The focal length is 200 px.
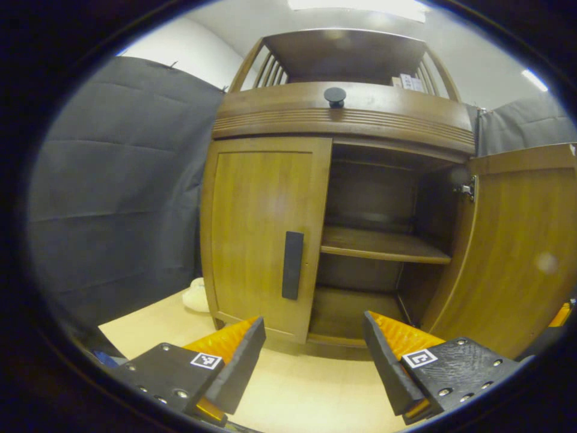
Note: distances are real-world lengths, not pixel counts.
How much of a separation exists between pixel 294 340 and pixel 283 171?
381mm

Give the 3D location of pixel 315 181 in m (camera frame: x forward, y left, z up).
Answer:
(0.277, -0.039, 0.058)

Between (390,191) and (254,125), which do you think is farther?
(390,191)

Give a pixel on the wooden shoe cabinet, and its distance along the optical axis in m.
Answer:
(344,114), 0.244 m

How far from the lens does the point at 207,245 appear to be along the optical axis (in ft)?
1.170

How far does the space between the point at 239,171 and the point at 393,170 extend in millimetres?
463

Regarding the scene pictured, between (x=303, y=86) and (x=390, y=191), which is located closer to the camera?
(x=303, y=86)

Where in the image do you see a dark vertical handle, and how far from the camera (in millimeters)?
[292, 265], 299 millimeters

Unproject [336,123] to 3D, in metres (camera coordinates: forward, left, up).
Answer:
(0.249, -0.069, 0.158)

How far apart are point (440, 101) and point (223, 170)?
411mm

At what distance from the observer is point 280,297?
32.2cm

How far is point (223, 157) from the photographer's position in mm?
319

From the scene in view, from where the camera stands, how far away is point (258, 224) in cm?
31.1

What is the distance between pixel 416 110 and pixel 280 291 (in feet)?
1.367

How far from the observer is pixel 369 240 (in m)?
0.373

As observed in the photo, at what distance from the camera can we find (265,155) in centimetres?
29.3

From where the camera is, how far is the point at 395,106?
0.217 meters

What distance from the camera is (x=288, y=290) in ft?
1.012

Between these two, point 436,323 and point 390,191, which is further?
point 390,191
